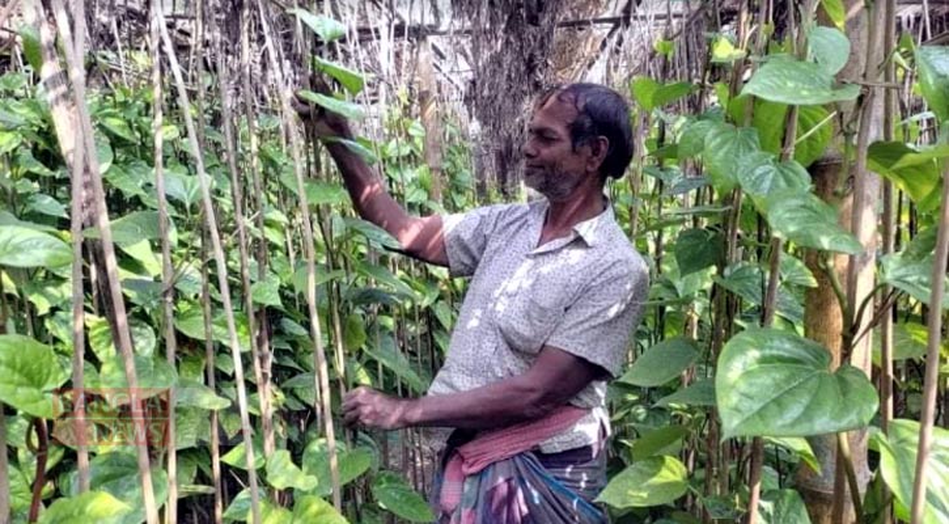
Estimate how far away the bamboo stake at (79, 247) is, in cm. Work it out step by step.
Opposite edges: (76, 62), (82, 492)
True size: about 29.4 cm
Size in pixels = sqrt((82 - 76)^2 + (492 - 62)^2) = 430 px
Focal length: about 770 px
Depth = focal length * true size / size in pixels = 770 * 29.4 / 430 = 52.6 cm
